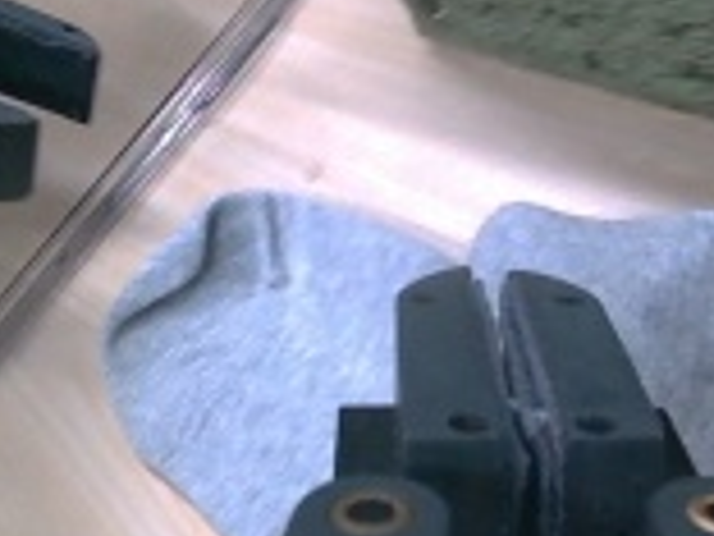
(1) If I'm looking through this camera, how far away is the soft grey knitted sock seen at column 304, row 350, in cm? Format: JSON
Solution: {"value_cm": 22.5}
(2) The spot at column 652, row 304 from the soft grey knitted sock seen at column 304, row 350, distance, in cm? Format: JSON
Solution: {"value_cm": 10.1}
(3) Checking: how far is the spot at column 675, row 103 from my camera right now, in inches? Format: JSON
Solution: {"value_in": 8.5}
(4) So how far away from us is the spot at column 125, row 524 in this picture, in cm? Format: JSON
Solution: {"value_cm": 23.3}
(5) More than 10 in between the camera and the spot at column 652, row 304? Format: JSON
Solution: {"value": false}
